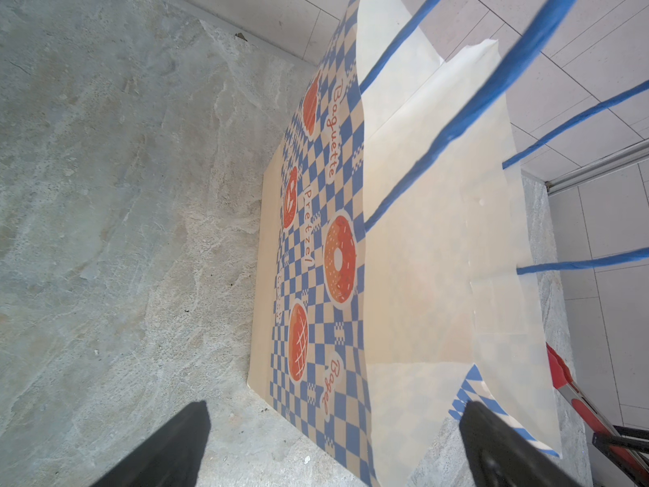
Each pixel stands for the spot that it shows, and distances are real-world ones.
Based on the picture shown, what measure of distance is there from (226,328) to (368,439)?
0.266 metres

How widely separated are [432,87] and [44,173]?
1.310 ft

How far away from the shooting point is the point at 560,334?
0.643 meters

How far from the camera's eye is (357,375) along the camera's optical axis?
0.127 meters

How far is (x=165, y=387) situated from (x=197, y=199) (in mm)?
212

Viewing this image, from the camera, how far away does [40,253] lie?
0.291m

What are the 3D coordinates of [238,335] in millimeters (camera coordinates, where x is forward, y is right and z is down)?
(345, -107, 108)

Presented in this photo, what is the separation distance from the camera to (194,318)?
1.086 feet

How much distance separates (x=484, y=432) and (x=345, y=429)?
0.075m

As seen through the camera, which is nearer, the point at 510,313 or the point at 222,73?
the point at 510,313

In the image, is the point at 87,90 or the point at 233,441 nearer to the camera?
the point at 233,441

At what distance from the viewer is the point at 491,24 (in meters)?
0.466

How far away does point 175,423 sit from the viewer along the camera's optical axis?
0.271 ft

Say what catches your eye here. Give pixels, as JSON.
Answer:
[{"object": "paper bag", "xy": [423, 253]}]

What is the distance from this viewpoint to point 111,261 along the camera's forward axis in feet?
1.027

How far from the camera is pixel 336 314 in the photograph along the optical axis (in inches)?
5.98

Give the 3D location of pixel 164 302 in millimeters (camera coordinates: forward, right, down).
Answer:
(323, -184, 65)

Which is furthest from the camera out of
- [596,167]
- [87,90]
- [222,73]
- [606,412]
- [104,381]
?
[596,167]
